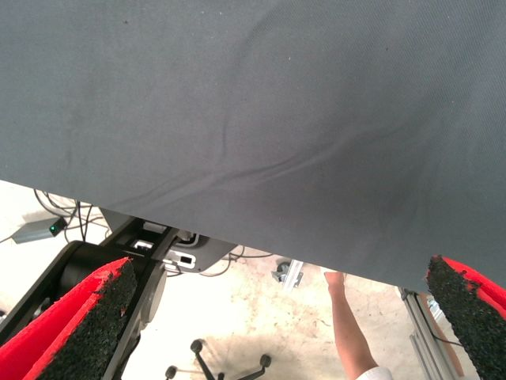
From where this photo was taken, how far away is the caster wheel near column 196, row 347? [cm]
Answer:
~190.1cm.
